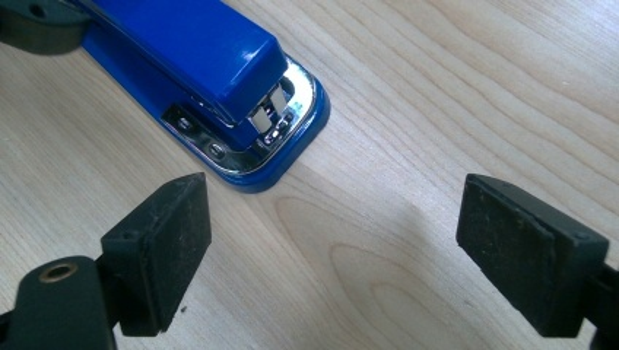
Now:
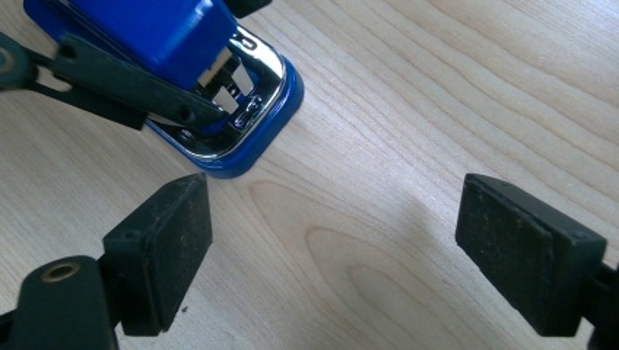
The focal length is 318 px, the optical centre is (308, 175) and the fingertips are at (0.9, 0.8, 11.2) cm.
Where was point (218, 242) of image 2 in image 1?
[241, 255]
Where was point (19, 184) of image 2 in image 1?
[45, 192]
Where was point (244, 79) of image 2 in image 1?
[280, 99]
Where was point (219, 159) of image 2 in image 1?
[247, 175]
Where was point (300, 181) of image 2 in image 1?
[324, 198]
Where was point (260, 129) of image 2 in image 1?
[288, 145]
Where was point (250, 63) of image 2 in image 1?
[283, 83]
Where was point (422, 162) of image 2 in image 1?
[446, 183]
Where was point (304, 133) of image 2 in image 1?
[330, 150]
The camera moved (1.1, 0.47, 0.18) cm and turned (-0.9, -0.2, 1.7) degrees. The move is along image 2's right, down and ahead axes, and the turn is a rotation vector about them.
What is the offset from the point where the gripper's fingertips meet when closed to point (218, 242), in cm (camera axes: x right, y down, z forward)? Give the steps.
In image 1: (241, 255)
Lens distortion: small
Without the rotation = (241, 255) rotated by (0.9, 0.2, -1.7) degrees = (245, 252)
Shift in x = 245 − 218 = 27 px
Pixels from centre = 245 − 308 = -63 px
Depth = (focal length × move right − pixels from centre × move ahead) ÷ shift = (318 × 1.1 − (-63) × 0.18) ÷ 27 = (349.8 − (-11.34)) ÷ 27 = 361.14 ÷ 27 = 13.4 cm
Right of the camera = (x − centre x) × depth ÷ focal length = (218 − 308) × 13.4 ÷ 318 = -3.8 cm
Down from the camera = (y − centre y) × depth ÷ focal length = (242 − 175) × 13.4 ÷ 318 = 2.8 cm
Offset = (right, down, depth) − fingertips = (-3.8, 2.8, 13.4) − (0.9, 0.8, 11.2) = (-4.7, 2.0, 2.2) cm
Between the fingers? no
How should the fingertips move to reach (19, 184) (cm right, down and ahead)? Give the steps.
In image 1: (45, 192)
Lens distortion: small
Without the rotation = (45, 192) rotated by (0.9, 0.2, -1.7) degrees = (48, 195)
Shift in x = 48 − 19 = 29 px
Pixels from centre = 48 − 308 = -260 px
Depth = (focal length × move right − pixels from centre × move ahead) ÷ shift = (318 × 1.1 − (-260) × 0.18) ÷ 29 = (349.8 − (-46.8)) ÷ 29 = 396.6 ÷ 29 = 13.7 cm
Right of the camera = (x − centre x) × depth ÷ focal length = (19 − 308) × 13.7 ÷ 318 = -12.5 cm
Down from the camera = (y − centre y) × depth ÷ focal length = (184 − 175) × 13.7 ÷ 318 = 0.4 cm
Offset = (right, down, depth) − fingertips = (-12.5, 0.4, 13.7) − (0.9, 0.8, 11.2) = (-13.4, -0.4, 2.5) cm
Between the fingers? no
